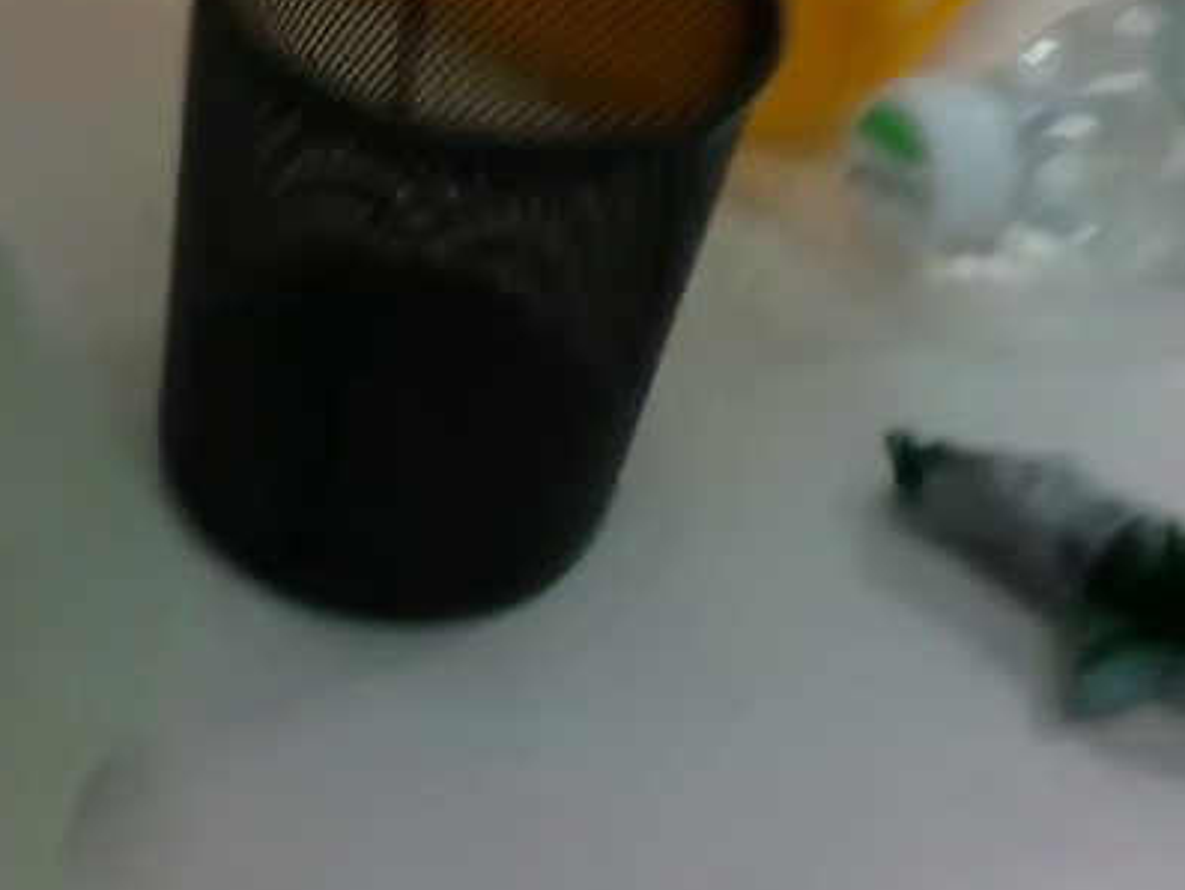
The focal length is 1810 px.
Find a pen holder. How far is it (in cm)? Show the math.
Position in the image: (428, 273)
Edge pixels: (177, 199), (702, 227)
Size in pixels = sqrt((702 - 177)^2 + (227 - 199)^2) = 526 px
Physical size ≈ 7.3 cm
Depth = focal length * physical size / size in pixels = 1810 * 7.3 / 526 = 25.1 cm
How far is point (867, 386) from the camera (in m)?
0.34
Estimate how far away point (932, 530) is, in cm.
31.5
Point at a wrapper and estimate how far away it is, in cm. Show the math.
Position in the image: (1132, 562)
Edge pixels: (1082, 712), (1131, 499)
Size in pixels = sqrt((1131 - 1082)^2 + (712 - 499)^2) = 219 px
Physical size ≈ 3.5 cm
Depth = focal length * physical size / size in pixels = 1810 * 3.5 / 219 = 28.9 cm
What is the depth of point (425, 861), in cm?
25.8
